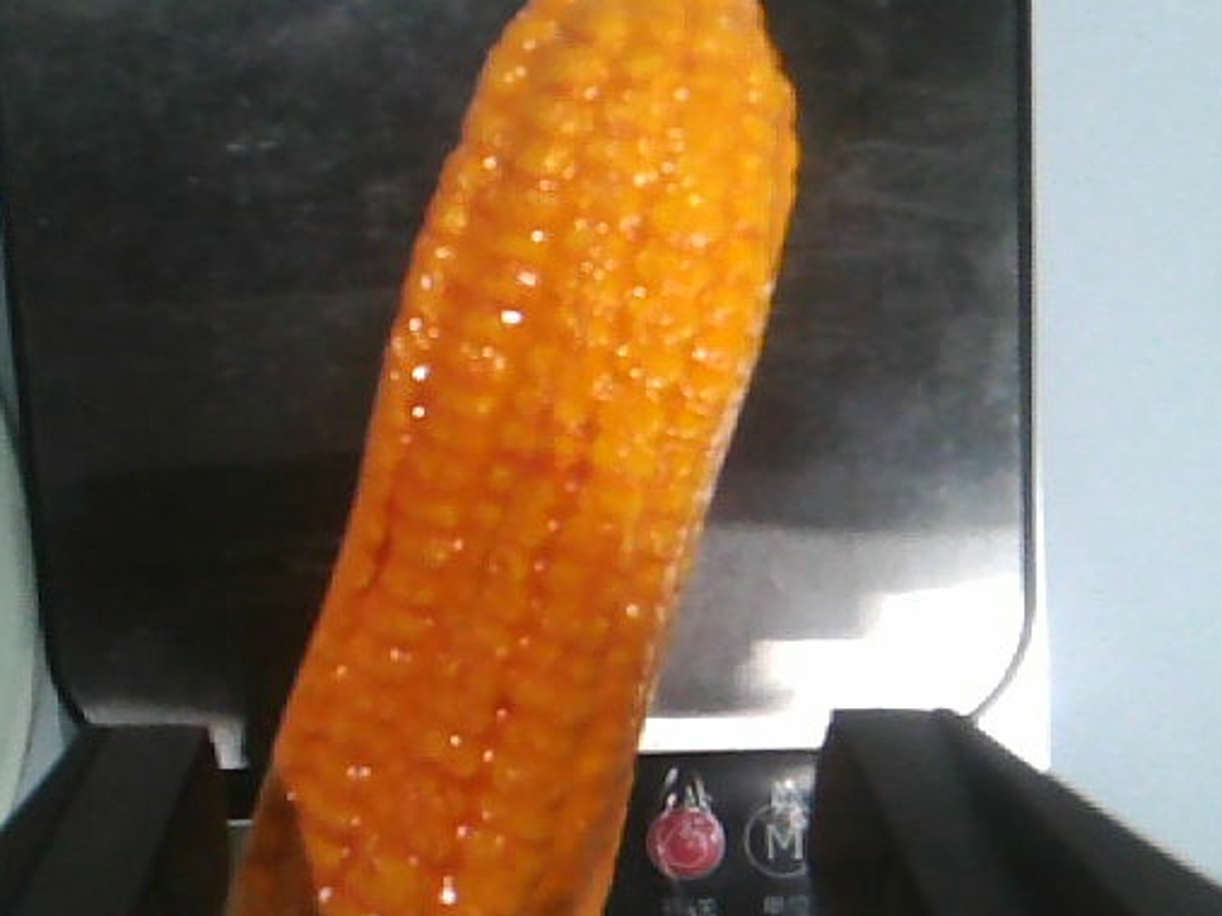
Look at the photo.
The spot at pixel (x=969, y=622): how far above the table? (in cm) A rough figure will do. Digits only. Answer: 4
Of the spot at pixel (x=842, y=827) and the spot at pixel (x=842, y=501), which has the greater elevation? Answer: spot at pixel (x=842, y=827)
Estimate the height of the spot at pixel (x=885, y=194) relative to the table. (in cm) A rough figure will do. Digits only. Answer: 4
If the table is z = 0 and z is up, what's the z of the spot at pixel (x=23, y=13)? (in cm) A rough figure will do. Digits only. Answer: 4
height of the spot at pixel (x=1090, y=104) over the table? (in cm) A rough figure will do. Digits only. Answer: 0
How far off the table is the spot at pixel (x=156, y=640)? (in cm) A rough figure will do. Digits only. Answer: 4
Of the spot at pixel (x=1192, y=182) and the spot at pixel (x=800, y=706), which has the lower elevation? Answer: spot at pixel (x=1192, y=182)
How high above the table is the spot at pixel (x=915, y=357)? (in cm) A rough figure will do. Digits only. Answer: 4
